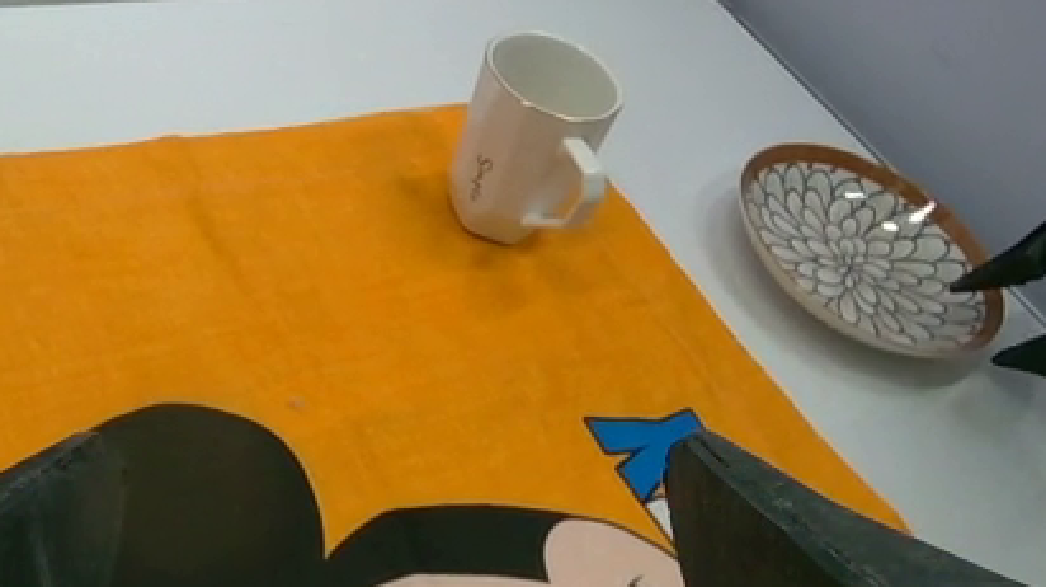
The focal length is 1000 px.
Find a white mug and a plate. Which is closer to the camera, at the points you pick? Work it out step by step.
White mug: at (542, 110), depth ≈ 54.1 cm
Plate: at (864, 247), depth ≈ 74.0 cm
Compare the depths: 54.1 < 74.0
Answer: white mug
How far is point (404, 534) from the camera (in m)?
0.476
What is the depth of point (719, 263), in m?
0.683
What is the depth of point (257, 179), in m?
0.603
